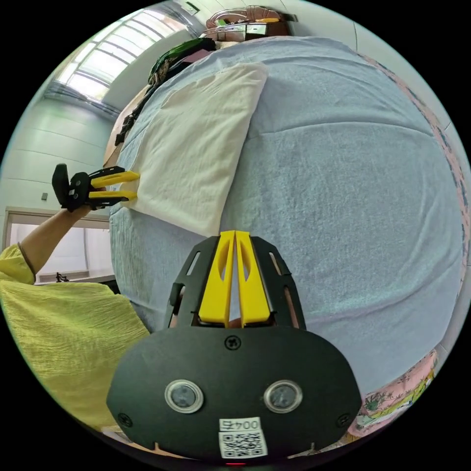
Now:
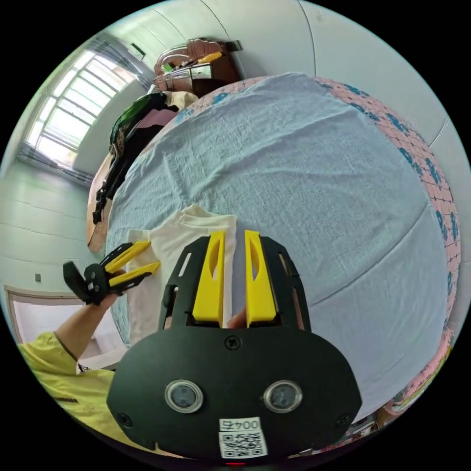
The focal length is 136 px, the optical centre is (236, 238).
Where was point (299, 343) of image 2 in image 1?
on the gripper
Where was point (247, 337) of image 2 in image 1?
on the gripper
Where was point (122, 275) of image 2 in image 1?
moved
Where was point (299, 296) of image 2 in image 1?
on the gripper
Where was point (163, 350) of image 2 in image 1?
on the gripper
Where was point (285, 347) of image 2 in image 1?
on the gripper
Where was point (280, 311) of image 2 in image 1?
on the gripper
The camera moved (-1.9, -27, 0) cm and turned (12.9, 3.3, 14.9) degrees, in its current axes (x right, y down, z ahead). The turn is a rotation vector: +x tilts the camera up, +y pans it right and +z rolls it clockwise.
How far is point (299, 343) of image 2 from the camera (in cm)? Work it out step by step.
Match in image 1: it moves with the camera, so can't triangulate
Depth ≈ 4.3 cm
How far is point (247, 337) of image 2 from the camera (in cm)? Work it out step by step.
Match in image 1: it moves with the camera, so can't triangulate
Depth ≈ 4.6 cm
